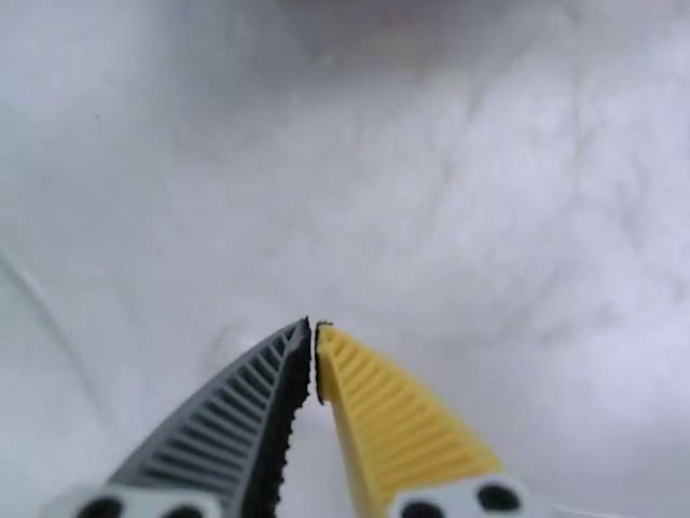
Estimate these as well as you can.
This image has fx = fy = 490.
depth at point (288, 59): 14.8 cm
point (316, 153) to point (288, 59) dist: 2.9 cm
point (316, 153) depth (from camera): 15.2 cm
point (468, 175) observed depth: 15.6 cm
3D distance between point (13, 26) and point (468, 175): 14.3 cm
